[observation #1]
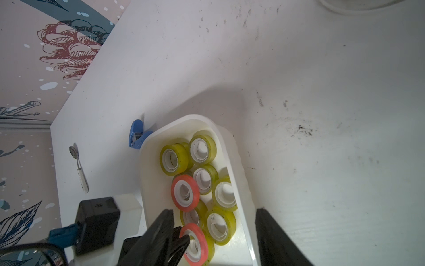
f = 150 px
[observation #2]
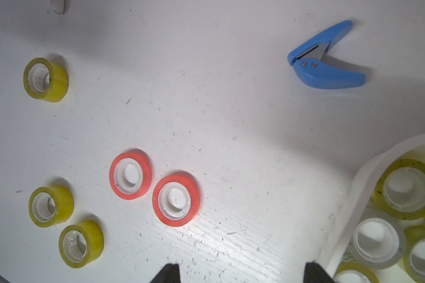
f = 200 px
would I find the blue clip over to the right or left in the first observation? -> left
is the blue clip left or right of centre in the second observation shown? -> right
